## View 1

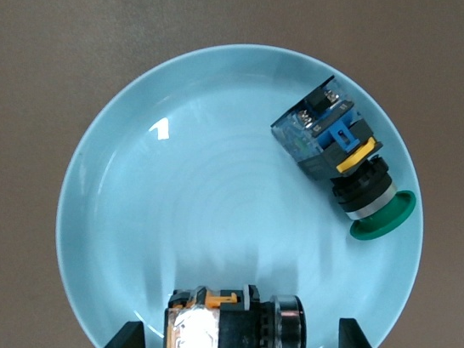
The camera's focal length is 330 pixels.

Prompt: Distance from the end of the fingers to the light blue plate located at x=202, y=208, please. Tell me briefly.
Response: 0.065m, roughly.

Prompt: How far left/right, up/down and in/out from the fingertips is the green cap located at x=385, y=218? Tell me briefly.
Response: Travel 0.072m right, 0.054m up and 0.008m forward.

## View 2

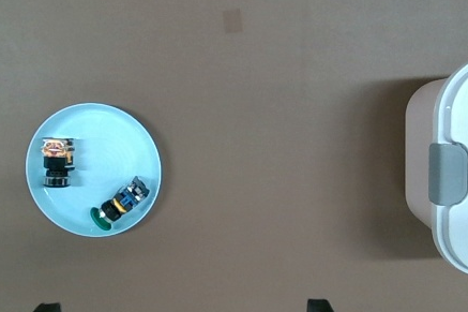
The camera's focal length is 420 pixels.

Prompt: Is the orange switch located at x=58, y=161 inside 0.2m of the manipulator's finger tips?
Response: no

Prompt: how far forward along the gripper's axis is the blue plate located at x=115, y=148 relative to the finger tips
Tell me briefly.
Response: It's 0.415m.

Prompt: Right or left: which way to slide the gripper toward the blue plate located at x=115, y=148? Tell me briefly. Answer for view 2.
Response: Hmm, left.

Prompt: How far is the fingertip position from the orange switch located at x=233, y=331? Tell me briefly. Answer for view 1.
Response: About 0.014m.

